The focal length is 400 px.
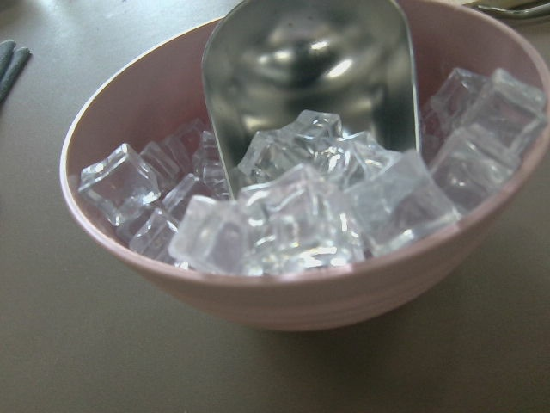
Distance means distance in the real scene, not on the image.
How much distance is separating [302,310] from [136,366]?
139 millimetres

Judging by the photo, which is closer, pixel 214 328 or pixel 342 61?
pixel 342 61

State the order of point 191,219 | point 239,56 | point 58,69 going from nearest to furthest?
point 191,219
point 239,56
point 58,69

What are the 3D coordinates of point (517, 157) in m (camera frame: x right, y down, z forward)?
(0.079, -0.017, 0.130)

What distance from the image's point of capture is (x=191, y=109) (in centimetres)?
23.8

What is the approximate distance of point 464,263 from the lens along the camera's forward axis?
217mm

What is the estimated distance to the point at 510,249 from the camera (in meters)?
0.217

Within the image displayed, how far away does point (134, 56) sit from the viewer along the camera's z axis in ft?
1.317

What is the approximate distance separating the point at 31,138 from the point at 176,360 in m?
0.263

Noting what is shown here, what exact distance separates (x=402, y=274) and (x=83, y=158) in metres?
0.146

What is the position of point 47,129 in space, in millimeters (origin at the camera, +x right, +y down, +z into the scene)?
(-207, -72, 363)

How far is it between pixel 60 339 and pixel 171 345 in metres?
0.073

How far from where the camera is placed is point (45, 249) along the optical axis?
0.932 ft

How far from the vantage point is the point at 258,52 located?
0.205m

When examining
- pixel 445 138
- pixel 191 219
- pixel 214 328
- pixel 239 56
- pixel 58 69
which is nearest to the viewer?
pixel 191 219

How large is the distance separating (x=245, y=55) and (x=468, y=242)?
0.140m

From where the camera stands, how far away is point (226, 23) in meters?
0.201

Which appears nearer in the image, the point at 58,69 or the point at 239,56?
the point at 239,56

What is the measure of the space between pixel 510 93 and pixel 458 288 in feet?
0.345

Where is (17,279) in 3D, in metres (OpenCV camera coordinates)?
(-0.177, 0.048, 0.274)

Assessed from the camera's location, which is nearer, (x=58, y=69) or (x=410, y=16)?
(x=410, y=16)

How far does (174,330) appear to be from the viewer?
0.753 ft

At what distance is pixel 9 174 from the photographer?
0.339 meters
